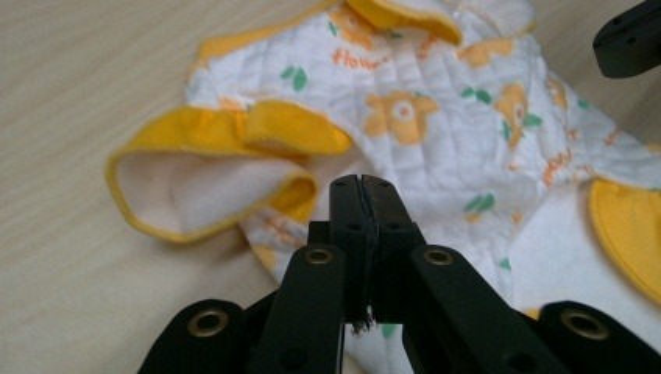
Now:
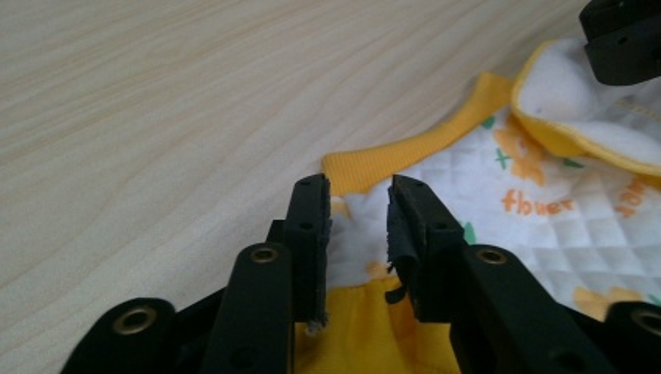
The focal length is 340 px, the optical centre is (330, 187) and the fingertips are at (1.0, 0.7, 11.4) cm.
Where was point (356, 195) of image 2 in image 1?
[214, 59]
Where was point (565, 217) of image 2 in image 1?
[382, 67]
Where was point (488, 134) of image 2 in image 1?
[324, 13]
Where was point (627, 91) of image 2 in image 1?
out of view
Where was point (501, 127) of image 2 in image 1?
[335, 9]
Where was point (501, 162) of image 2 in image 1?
[332, 31]
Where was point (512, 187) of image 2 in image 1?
[340, 47]
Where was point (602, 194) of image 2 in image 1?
[411, 49]
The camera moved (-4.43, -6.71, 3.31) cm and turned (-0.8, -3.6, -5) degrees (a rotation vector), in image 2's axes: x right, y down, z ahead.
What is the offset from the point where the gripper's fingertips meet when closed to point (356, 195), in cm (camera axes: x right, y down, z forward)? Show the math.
Same point in image 1: (214, 59)
Lens distortion: small
Corrected for the turn = (214, 59) rotated by (0.8, 3.6, 5) degrees = (248, 47)
Parallax in y = 47 - 195 = -148 px
Pixels from centre = 47 - 187 = -140 px
Depth = (focal length × move down - pixels from centre × move ahead) / parallax = (340 × (-6.71) - (-140) × 3.31) / (-148) = (-2281.4 - (-463.4)) / (-148) = -1818 / (-148) = 12.3 cm
Right of the camera = (x - centre x) × depth / focal length = (356 - 330) × 12.3 / 340 = 0.9 cm
Down from the camera = (y - centre y) × depth / focal length = (195 - 187) × 12.3 / 340 = 0.3 cm
Offset = (right, down, depth) - fingertips = (0.9, 0.3, 12.3) - (1.0, 0.7, 11.4) = (-0.1, -0.4, 0.9) cm
Would the fingertips close on that exact spot? maybe
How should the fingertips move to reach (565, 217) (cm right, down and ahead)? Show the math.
Same point in image 1: (382, 67)
Lens distortion: small
Corrected for the turn = (382, 67) rotated by (0.8, 3.6, 5) degrees = (415, 66)
Parallax in y = 66 - 217 = -151 px
Pixels from centre = 66 - 187 = -121 px
Depth = (focal length × move down - pixels from centre × move ahead) / parallax = (340 × (-6.71) - (-121) × 3.31) / (-151) = (-2281.4 - (-400.51)) / (-151) = -1880.89 / (-151) = 12.5 cm
Right of the camera = (x - centre x) × depth / focal length = (565 - 330) × 12.5 / 340 = 8.6 cm
Down from the camera = (y - centre y) × depth / focal length = (217 - 187) × 12.5 / 340 = 1.1 cm
Offset = (right, down, depth) - fingertips = (8.6, 1.1, 12.5) - (1.0, 0.7, 11.4) = (7.6, 0.4, 1.1) cm
Would the fingertips close on that exact spot? no
